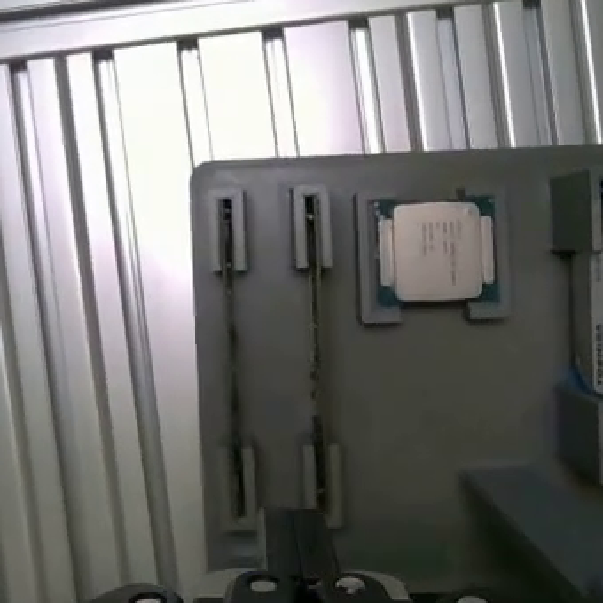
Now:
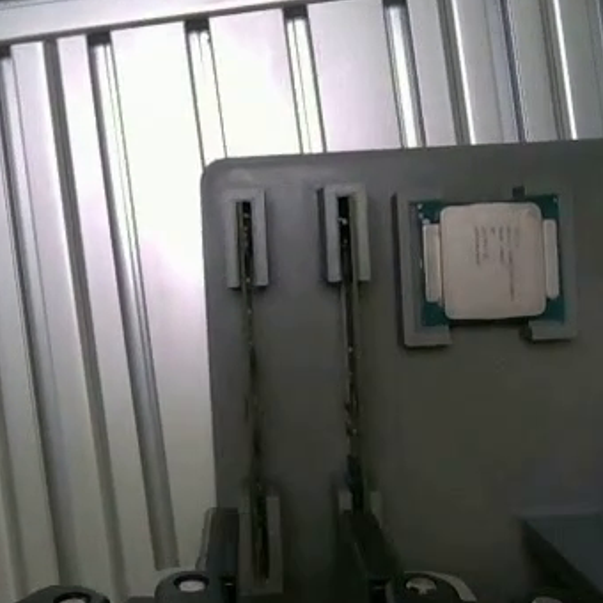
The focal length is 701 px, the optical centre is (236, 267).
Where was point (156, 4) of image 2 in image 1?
[152, 26]
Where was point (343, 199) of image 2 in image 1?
[309, 198]
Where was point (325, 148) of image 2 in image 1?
[297, 151]
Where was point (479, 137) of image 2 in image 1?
[431, 141]
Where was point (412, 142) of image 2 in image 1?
[373, 146]
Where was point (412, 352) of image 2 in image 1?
[368, 328]
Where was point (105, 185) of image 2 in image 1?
[107, 182]
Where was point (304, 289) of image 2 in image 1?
[276, 274]
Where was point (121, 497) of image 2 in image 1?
[119, 450]
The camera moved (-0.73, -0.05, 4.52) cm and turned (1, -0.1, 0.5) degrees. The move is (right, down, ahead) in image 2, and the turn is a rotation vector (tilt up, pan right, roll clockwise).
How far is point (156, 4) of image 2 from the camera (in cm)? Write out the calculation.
Match in image 1: (152, 26)
Lens distortion: small
Corrected for the turn = (152, 26) rotated by (-1, 0.1, -0.5) degrees = (152, 40)
Shift in y = 40 - 4 = 36 px
Pixels from centre = 40 - 267 = -227 px
Depth = (focal length * move down - pixels from centre * move ahead) / shift = (701 * (-0.05) - (-227) * 4.52) / 36 = (-35.05 - (-1026.04)) / 36 = 990.99 / 36 = 27.5 cm
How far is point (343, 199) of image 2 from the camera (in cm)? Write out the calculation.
Match in image 1: (309, 198)
Lens distortion: small
Corrected for the turn = (309, 198) rotated by (-1, 0.1, -0.5) degrees = (310, 210)
Shift in x = 310 - 343 = -33 px
Pixels from centre = 310 - 236 = 74 px
Depth = (focal length * move right - pixels from centre * move ahead) / shift = (701 * (-0.73) - 74 * 4.52) / (-33) = (-511.73 - 334.48) / (-33) = -846.21 / (-33) = 25.6 cm
